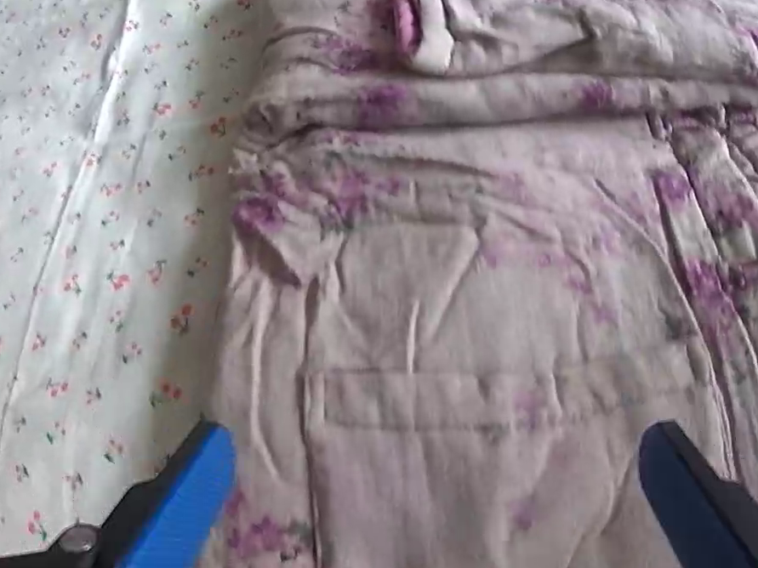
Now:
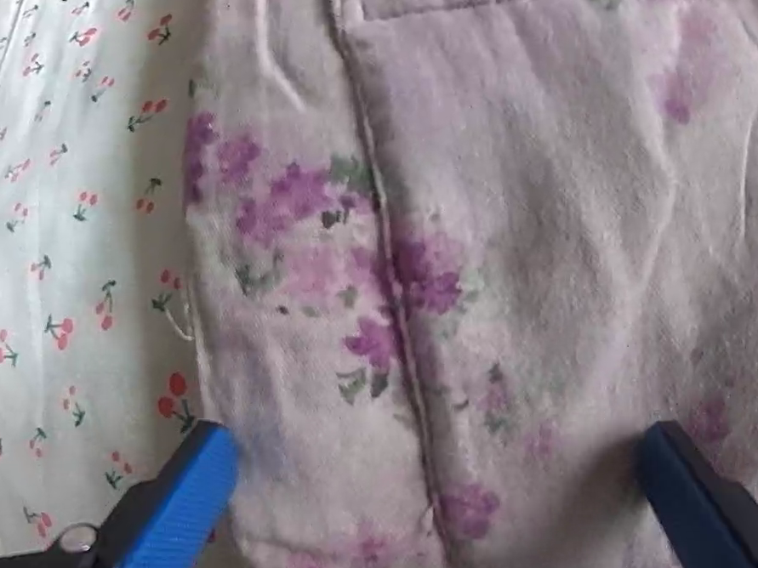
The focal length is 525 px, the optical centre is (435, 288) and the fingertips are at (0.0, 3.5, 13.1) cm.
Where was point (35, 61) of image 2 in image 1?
[75, 281]
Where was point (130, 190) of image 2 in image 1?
[149, 455]
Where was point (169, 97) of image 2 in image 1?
[184, 388]
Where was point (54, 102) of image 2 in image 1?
[90, 336]
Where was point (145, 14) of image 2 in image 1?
[170, 291]
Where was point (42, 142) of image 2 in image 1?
[78, 370]
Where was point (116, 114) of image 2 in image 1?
[142, 382]
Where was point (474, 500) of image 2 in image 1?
out of view
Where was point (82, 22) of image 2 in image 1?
[118, 262]
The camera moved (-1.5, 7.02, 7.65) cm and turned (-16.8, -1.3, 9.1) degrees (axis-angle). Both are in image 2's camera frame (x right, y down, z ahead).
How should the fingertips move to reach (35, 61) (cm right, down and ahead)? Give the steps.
Match in image 1: (75, 281)
Lens distortion: too large to triangulate
Depth ≈ 19.6 cm
Right of the camera ≈ -21.0 cm
Down from the camera ≈ -11.9 cm
Offset = (right, down, depth) - fingertips = (-21.0, -11.9, 19.6) - (0.0, 3.5, 13.1) = (-21.0, -15.4, 6.5) cm
Between the fingers? no
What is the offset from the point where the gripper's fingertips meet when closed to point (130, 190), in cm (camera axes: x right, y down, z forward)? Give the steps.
Match in image 1: (149, 455)
Lens distortion: too large to triangulate
Depth ≈ 16.2 cm
Right of the camera ≈ -10.9 cm
Down from the camera ≈ -3.5 cm
Offset = (right, down, depth) - fingertips = (-10.9, -3.5, 16.2) - (0.0, 3.5, 13.1) = (-10.9, -7.0, 3.1) cm
Between the fingers? no
